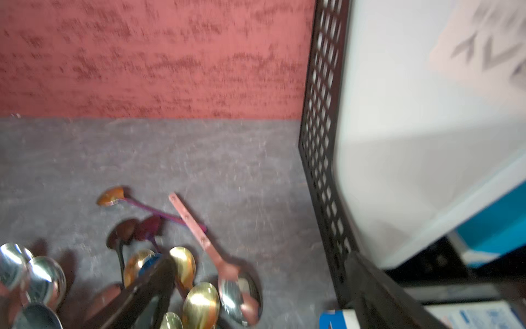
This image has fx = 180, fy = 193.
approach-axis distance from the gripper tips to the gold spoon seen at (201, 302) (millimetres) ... 54
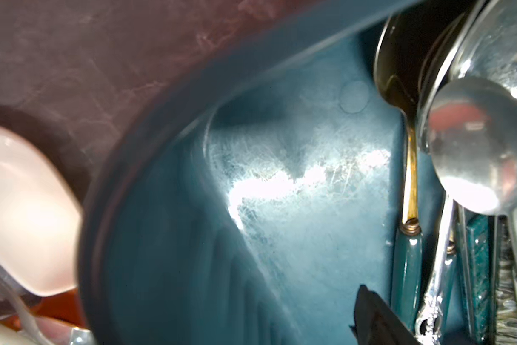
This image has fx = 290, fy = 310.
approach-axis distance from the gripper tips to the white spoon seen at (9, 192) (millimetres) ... 17
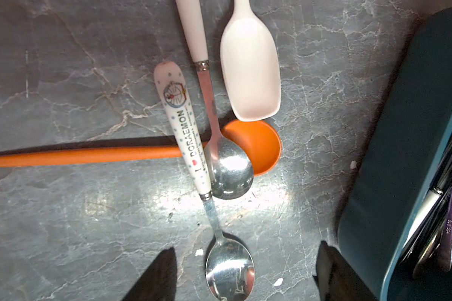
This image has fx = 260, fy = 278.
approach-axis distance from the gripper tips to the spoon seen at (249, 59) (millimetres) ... 99
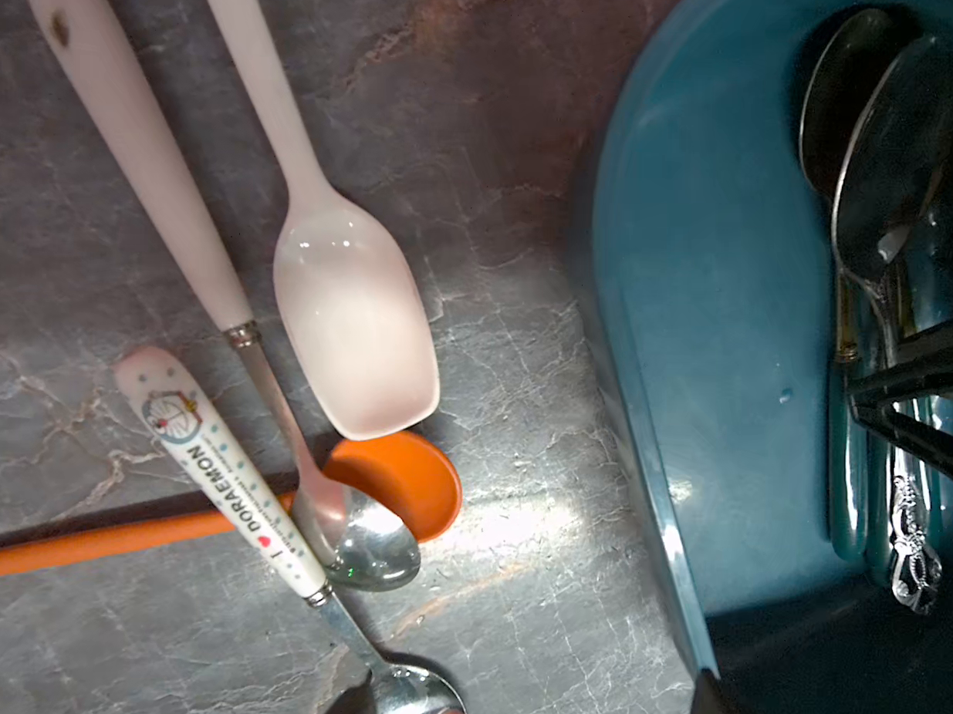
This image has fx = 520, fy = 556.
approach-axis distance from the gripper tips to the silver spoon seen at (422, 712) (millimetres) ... 60
